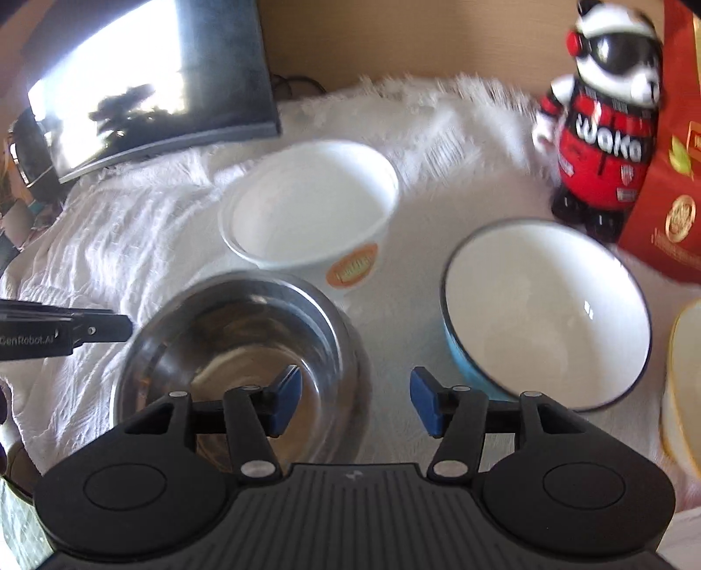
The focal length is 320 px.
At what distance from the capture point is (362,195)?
281 millimetres

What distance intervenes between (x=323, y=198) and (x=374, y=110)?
0.144 meters

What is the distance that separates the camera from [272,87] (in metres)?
0.287

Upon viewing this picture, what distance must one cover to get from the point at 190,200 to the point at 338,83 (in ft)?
0.825

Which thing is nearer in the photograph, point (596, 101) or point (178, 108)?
point (596, 101)

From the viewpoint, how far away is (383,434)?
0.659ft

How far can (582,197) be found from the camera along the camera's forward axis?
0.254 meters

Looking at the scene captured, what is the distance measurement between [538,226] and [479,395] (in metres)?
0.167

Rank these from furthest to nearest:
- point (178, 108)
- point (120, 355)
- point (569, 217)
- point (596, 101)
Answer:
point (178, 108)
point (569, 217)
point (120, 355)
point (596, 101)

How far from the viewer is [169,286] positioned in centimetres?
28.2

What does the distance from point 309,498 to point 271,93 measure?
13.93 inches

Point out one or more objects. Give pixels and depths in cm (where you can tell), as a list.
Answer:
- white paper bowl [307,210]: 29.9 cm
- red-and-black panda toy [600,131]: 19.1 cm
- shiny round steel bowl [237,347]

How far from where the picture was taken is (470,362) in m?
0.150

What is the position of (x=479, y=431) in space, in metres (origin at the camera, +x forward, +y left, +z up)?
(0.069, -0.030, -0.033)

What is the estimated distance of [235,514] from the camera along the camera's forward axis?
0.042 metres

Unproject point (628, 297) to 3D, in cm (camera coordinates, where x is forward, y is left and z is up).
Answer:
(15.7, -17.9, -0.3)

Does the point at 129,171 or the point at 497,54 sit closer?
the point at 497,54

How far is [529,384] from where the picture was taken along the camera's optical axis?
0.668 ft
